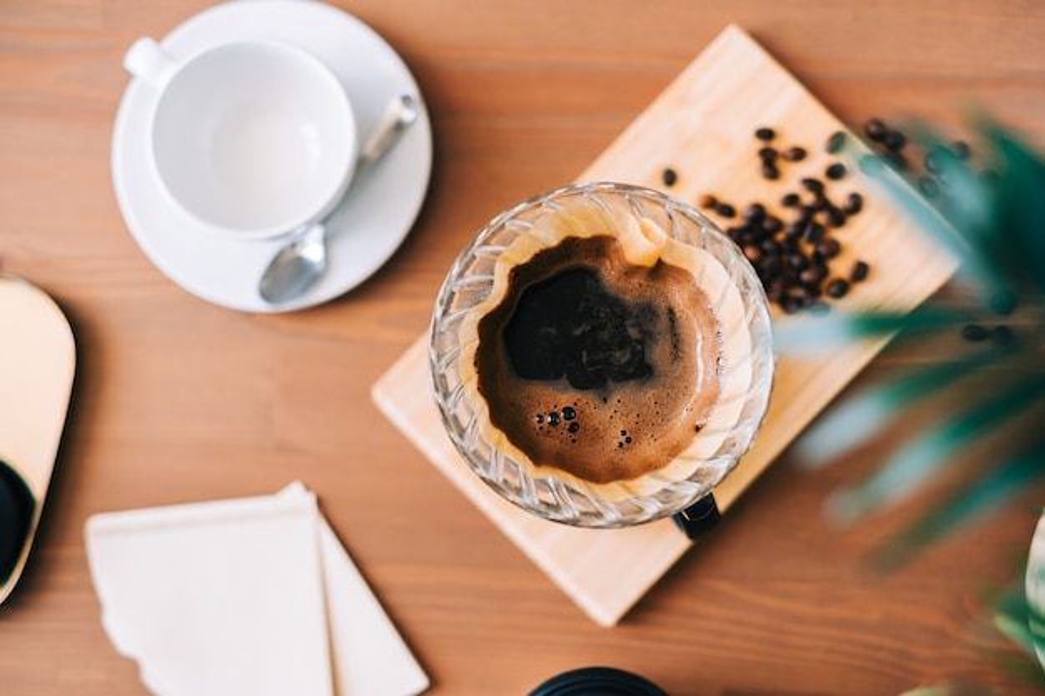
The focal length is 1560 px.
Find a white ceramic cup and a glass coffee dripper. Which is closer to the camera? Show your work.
White ceramic cup: at (247, 134), depth: about 67.2 cm
Glass coffee dripper: at (556, 488), depth: about 59.6 cm
Compare the depths: 59.6 < 67.2
Answer: glass coffee dripper
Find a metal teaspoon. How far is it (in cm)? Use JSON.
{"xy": [314, 234], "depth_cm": 65.5}
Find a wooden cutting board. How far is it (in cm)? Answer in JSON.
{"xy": [728, 172], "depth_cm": 67.1}
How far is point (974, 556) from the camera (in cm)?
67.1
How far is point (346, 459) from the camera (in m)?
0.679
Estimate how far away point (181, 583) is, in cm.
67.3
